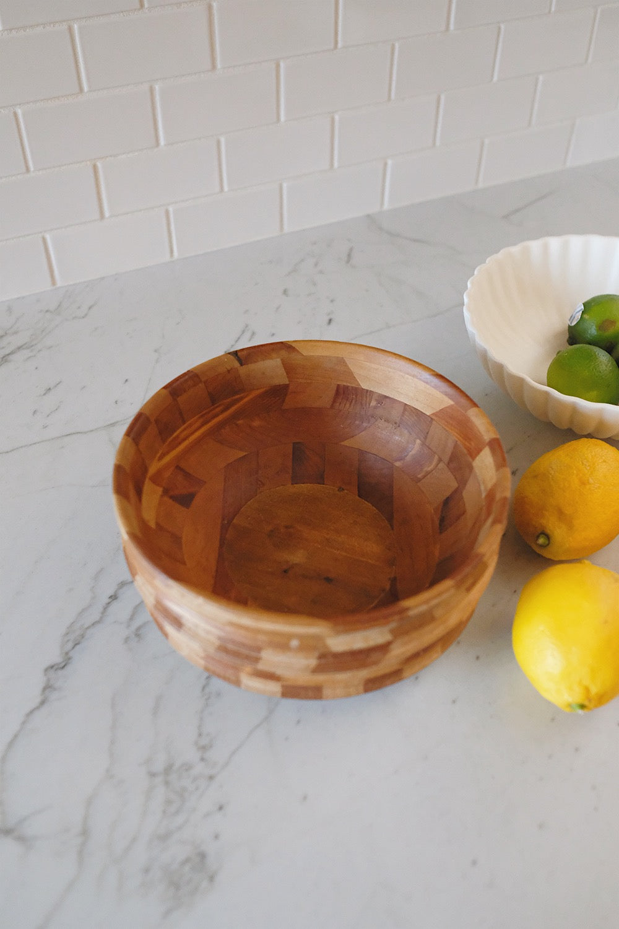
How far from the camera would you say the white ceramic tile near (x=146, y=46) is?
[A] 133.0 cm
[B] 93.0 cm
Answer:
[A]
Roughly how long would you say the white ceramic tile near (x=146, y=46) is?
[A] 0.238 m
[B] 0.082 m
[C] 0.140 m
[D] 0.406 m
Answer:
[C]
